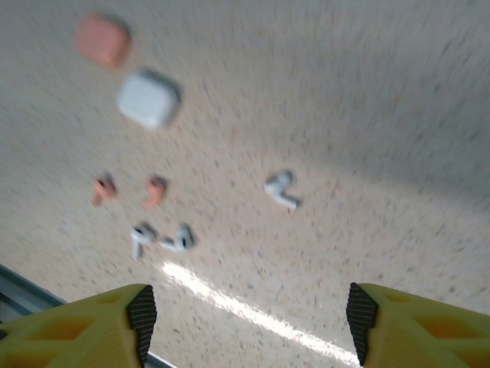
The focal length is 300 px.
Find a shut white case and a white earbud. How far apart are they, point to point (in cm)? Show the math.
Shut white case: at (148, 98), depth ~ 27.3 cm
White earbud: at (281, 189), depth ~ 24.6 cm
Gap in the image plane ~ 14.5 cm
Depth gap = 27.3 - 24.6 = 2.7 cm
Total distance = sqrt(gap in the image plane**2 + depth gap**2) = sqrt(14.5**2 + 2.7**2) = 14.7 cm
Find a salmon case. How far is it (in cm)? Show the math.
Location: (102, 40)
Edge pixels: (77, 31), (128, 50)
Span in the image = sqrt((128 - 77)**2 + (50 - 31)**2) = 54 px
True span ~ 5.7 cm
Depth = focal length * true span / span in the image = 300 * 5.7 / 54 = 31.7 cm
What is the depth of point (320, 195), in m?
0.240
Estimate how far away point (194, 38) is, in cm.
28.4
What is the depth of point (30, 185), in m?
0.344
